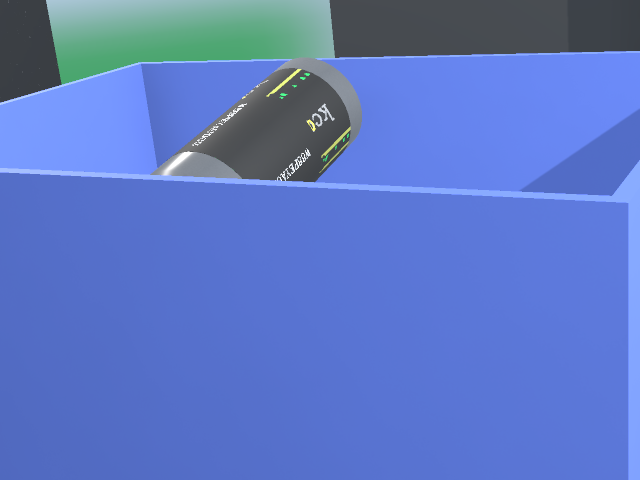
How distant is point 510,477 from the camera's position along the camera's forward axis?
12.99 inches

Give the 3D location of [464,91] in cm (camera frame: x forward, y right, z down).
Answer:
(56.3, 8.3, -8.5)

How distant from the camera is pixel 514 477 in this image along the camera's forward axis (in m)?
0.33

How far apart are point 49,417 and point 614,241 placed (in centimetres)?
26.5

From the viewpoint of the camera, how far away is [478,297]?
1.027 ft

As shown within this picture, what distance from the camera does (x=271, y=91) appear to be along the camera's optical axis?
0.52m

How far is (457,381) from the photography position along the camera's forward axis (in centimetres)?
32.7

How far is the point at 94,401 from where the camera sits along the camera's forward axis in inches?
16.40

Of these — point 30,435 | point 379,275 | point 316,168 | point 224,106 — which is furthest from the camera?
point 224,106

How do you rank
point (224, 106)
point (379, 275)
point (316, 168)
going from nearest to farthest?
point (379, 275), point (316, 168), point (224, 106)

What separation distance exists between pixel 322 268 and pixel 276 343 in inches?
1.52

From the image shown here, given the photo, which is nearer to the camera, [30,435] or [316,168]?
[30,435]

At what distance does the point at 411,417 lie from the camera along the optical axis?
0.34 metres

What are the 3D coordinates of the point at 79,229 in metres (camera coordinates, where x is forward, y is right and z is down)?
(0.387, -0.095, -0.004)

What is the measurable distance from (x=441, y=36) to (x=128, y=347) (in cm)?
45.7

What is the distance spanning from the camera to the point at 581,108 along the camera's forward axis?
0.54m

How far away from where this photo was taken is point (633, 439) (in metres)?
0.31

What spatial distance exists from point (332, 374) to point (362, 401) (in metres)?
0.01

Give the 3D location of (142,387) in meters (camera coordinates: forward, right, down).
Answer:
(0.400, -0.072, 0.060)

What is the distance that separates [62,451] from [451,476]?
18.8cm

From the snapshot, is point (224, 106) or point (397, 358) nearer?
point (397, 358)

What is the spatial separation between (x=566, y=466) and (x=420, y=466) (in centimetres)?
5.3

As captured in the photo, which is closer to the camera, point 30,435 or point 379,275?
point 379,275
